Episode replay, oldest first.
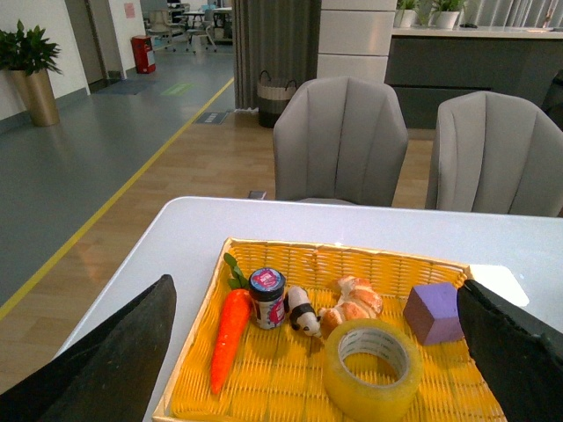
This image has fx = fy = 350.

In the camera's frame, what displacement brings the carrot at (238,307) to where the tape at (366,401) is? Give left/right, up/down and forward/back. 15.0 cm to the right, 7.3 cm down and 10.9 cm back
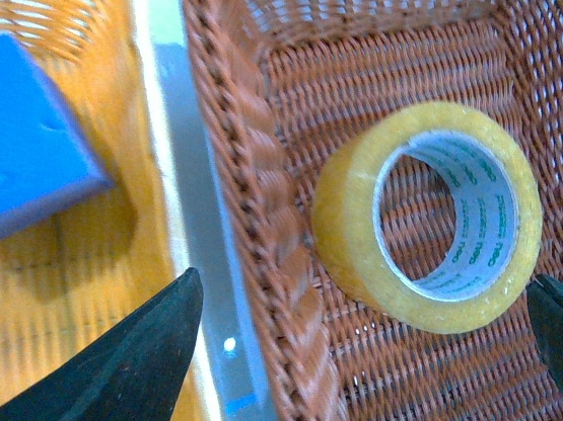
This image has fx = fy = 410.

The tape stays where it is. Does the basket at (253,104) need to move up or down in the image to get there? down
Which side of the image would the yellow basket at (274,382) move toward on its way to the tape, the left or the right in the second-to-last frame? right
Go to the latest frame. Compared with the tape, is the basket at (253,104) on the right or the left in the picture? left
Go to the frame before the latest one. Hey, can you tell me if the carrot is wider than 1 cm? yes
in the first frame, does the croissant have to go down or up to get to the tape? down
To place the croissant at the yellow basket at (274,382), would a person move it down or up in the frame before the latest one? down
